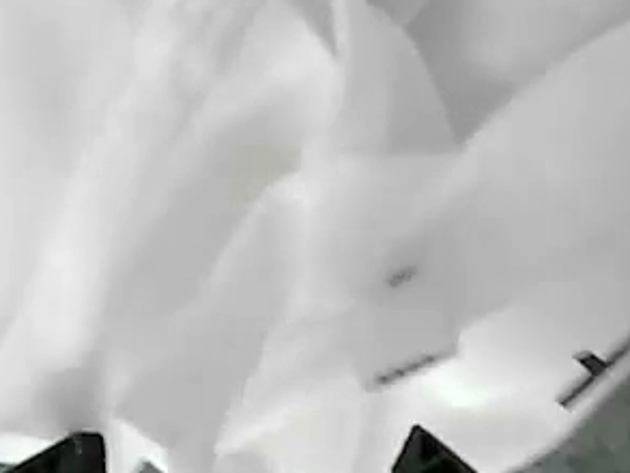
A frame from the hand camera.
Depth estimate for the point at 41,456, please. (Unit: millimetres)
120 millimetres.
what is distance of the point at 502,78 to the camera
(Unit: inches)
6.4 inches.
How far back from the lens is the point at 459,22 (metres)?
0.164 metres.
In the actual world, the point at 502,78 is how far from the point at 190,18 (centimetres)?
5.0 centimetres.
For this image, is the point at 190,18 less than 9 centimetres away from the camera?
No.
